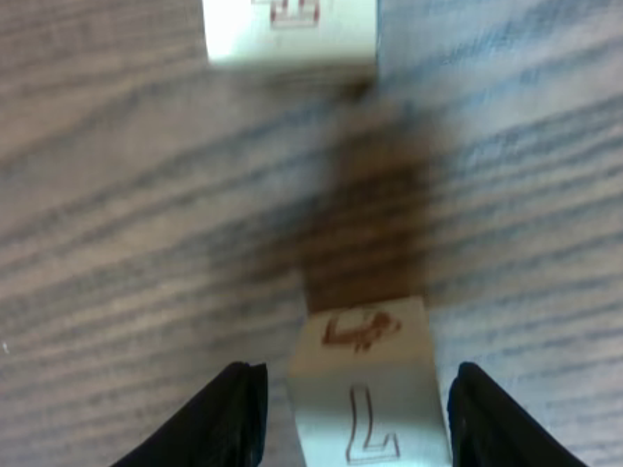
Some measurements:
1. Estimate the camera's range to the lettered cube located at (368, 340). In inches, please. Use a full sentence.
The lettered cube located at (368, 340) lies at roughly 3.7 in from the camera.
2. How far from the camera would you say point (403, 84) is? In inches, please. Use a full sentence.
Looking through the camera, point (403, 84) is about 4.2 in away.
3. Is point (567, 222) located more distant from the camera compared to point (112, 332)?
No
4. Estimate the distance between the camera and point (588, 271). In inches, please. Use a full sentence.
The distance between the camera and point (588, 271) comes out to 4.2 in.
